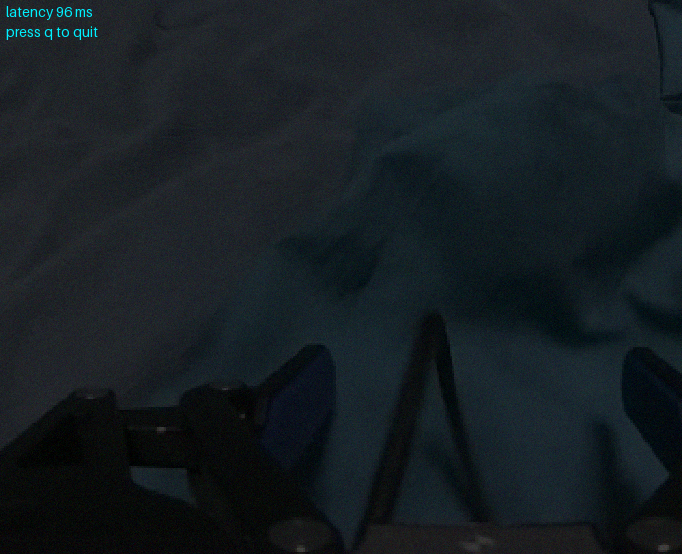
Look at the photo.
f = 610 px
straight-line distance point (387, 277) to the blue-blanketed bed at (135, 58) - 12.3 in
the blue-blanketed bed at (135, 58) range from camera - 15.8 in
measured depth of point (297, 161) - 12.0 in
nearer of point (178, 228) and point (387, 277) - point (387, 277)
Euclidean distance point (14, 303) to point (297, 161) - 6.4 in
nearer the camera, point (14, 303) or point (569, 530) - point (569, 530)
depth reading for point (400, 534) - 2.5 in
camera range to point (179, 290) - 10.3 in
